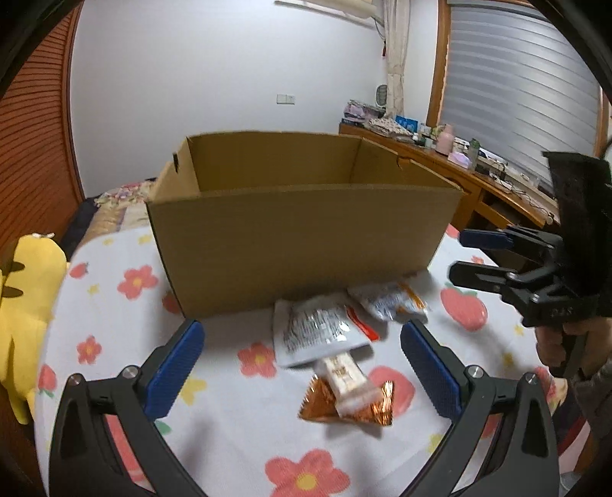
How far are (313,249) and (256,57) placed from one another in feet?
6.67

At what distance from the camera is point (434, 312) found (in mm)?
234

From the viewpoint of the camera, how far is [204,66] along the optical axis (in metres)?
1.27

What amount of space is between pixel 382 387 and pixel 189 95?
6.761 ft

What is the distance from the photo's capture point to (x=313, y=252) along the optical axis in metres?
0.19

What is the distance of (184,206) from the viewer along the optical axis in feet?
0.42

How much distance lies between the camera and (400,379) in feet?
0.56

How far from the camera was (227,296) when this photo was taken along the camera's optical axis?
192 millimetres

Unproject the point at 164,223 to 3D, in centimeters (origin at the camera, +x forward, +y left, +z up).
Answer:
(13.0, 8.9, 1.9)

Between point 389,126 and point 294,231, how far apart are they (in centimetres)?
189.6

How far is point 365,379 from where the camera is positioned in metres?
0.14

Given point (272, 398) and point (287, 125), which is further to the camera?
point (287, 125)

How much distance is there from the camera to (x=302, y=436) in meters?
0.13

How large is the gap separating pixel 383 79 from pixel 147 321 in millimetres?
2669

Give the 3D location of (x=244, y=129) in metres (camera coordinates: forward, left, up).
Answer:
(1.774, 0.508, 1.070)

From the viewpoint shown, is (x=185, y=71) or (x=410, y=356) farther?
(x=185, y=71)

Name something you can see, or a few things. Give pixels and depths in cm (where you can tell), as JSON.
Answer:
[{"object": "small white bar", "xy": [344, 379], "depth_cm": 14.0}, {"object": "cardboard box", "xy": [298, 245], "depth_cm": 18.1}, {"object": "yellow plush toy", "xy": [27, 283]}, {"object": "copper foil packet", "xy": [319, 404], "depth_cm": 14.6}, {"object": "flowered cloth", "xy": [126, 306], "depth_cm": 19.1}]
